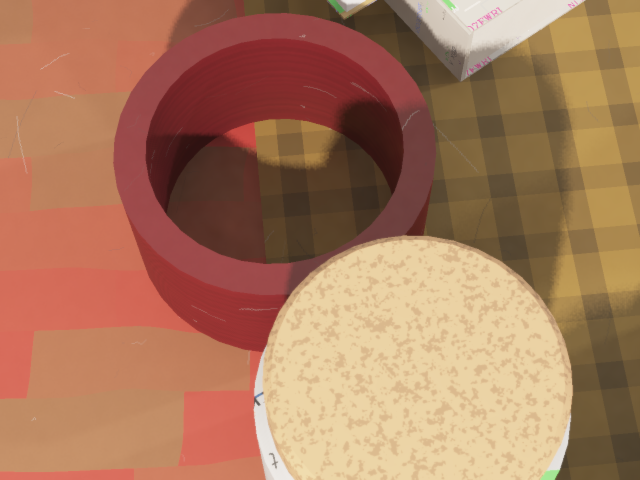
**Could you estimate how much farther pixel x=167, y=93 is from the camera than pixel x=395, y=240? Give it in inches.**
3.3 inches

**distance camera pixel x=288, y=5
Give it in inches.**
16.6 inches

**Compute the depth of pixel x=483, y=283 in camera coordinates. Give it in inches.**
10.4 inches

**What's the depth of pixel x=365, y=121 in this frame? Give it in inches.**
15.0 inches

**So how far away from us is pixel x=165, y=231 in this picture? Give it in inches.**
13.0 inches

